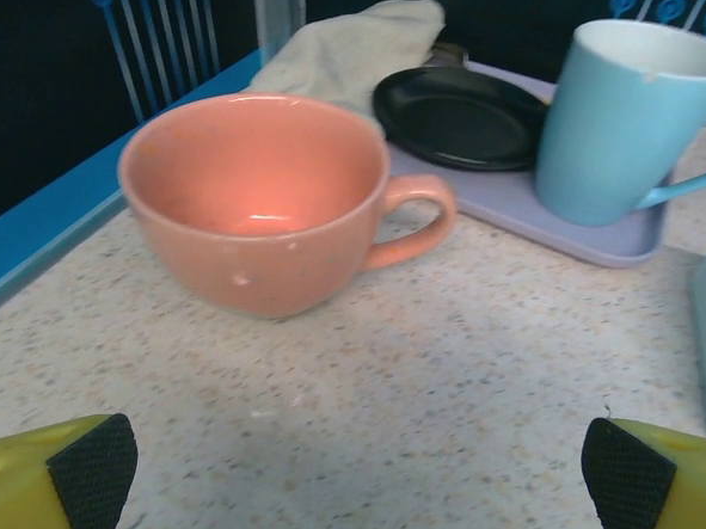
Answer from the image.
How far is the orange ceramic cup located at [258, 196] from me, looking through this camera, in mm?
256 mm, roughly.
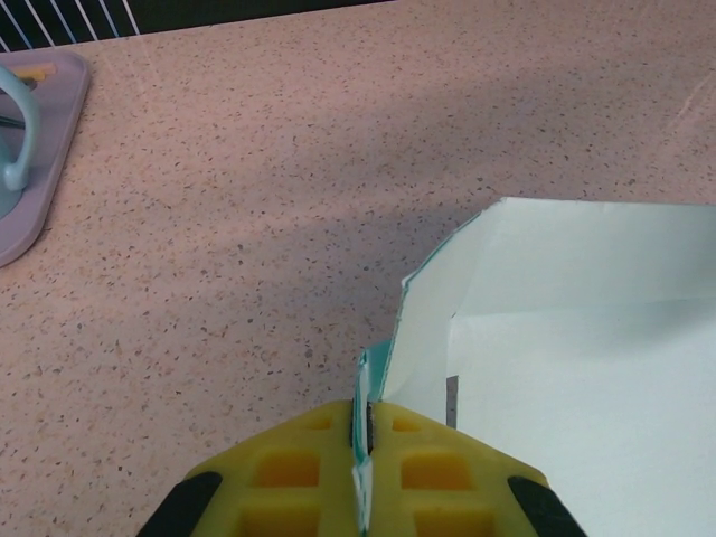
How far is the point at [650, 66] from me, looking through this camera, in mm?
383 mm, roughly.
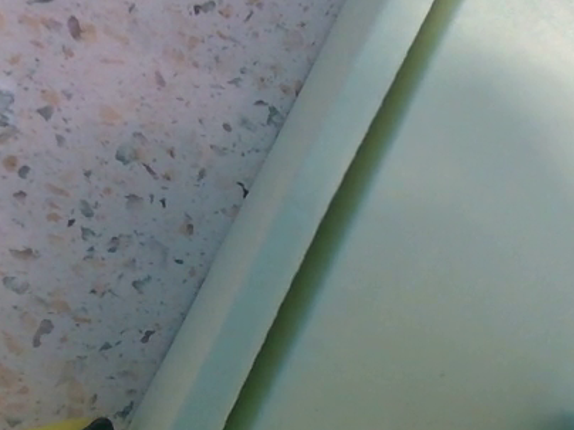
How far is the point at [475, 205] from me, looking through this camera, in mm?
77 mm, roughly.
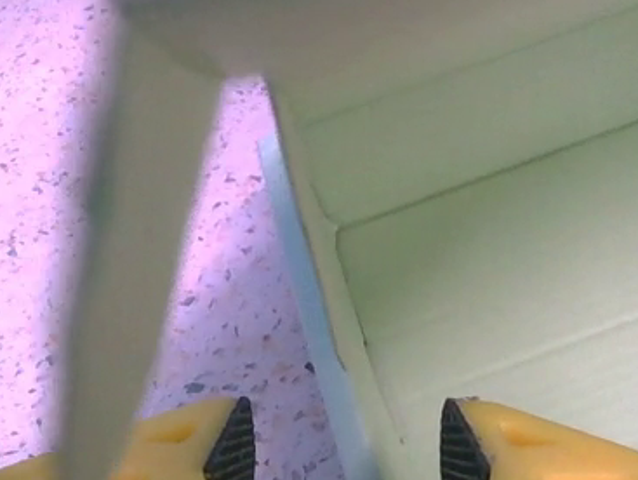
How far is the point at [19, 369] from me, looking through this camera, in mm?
187 mm, roughly.
